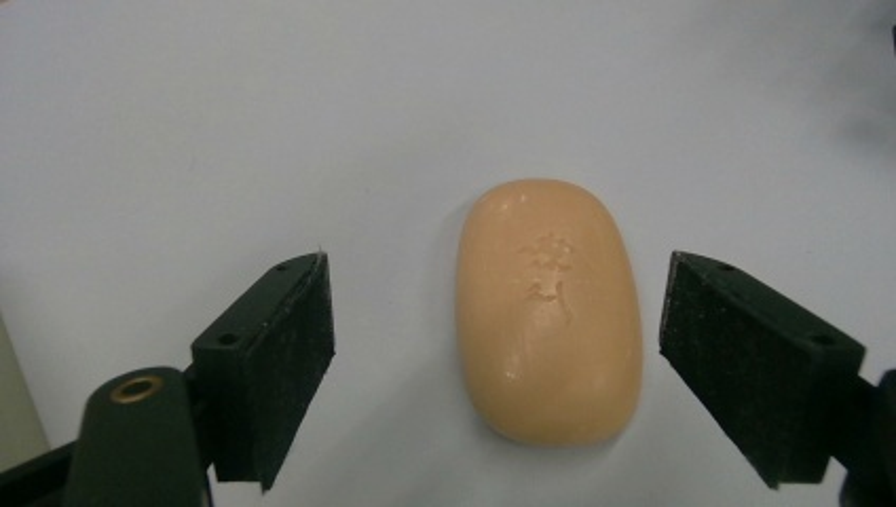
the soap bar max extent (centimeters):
9
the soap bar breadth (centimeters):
6
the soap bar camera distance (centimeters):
14
